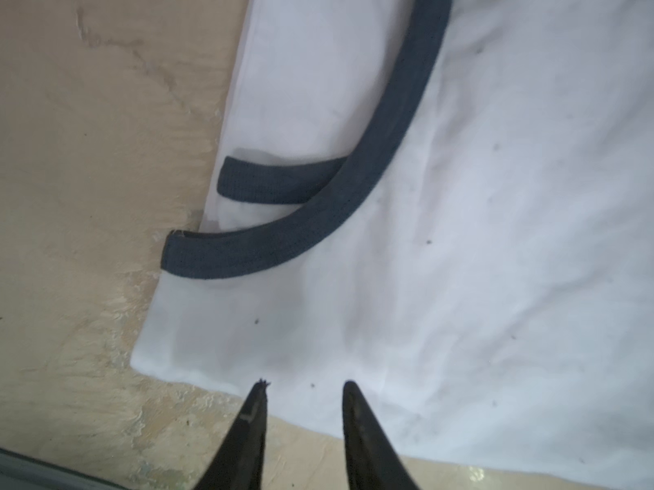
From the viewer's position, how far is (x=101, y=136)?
126 mm

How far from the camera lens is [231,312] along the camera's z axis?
0.141 m

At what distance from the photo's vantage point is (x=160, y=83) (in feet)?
0.406

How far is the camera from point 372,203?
0.403 feet

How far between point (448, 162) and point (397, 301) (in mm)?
60

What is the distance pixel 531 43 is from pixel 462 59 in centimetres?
2.5

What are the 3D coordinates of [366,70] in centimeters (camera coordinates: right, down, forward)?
(1.7, -7.2, 11.9)

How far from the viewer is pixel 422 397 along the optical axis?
0.458ft

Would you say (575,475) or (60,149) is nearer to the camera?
(60,149)

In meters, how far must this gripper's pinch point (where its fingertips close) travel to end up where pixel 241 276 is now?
0.060

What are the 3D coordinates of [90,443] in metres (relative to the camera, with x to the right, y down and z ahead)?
(-0.135, 0.106, 0.148)

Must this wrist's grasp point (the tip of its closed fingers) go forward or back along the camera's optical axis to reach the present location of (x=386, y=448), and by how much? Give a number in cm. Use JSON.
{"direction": "back", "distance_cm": 2.6}

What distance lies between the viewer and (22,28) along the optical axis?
0.385 ft

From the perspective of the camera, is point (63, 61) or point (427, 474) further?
point (427, 474)

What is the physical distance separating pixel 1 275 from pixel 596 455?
319 mm

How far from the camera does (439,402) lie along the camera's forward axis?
14.0 cm

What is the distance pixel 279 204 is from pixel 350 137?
0.044m

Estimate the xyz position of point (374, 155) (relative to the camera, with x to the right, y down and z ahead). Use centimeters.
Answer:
(1.9, -3.5, 11.6)

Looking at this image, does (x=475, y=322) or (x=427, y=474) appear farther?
(x=427, y=474)

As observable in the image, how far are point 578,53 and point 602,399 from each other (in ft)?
0.489

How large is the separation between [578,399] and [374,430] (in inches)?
5.21

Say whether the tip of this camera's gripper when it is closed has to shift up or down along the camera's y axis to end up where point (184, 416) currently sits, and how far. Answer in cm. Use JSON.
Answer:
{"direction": "down", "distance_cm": 4.1}

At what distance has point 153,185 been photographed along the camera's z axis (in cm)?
13.0

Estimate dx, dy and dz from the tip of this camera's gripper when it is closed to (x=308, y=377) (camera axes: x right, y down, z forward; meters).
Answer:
(-0.003, 0.017, 0.048)

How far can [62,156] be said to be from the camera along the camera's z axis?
0.126m
